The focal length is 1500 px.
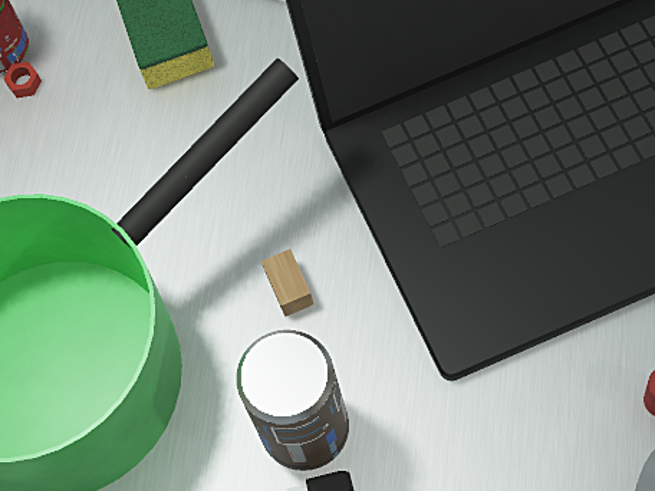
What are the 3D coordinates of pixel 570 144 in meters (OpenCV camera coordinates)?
(0.189, -0.079, 1.167)

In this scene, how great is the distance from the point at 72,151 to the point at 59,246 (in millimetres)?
106

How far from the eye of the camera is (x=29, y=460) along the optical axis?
1.00 m

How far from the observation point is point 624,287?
3.657 ft

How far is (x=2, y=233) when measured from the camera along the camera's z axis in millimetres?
1120

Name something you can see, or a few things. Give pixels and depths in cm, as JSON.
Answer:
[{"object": "plug", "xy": [322, 488], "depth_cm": 107.3}, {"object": "pot", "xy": [48, 329], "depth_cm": 115.6}, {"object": "laptop", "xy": [555, 78], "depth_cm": 119.2}]

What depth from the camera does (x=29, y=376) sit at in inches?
44.96

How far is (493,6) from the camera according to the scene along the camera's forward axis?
115.0 cm

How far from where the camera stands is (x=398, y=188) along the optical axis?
1.17 metres

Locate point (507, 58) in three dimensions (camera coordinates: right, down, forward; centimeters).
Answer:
(14.5, -15.1, 120.4)

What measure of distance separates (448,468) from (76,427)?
278 millimetres

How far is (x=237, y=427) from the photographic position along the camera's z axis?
1.11 metres

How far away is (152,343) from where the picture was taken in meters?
1.03

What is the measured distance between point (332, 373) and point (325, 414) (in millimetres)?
29
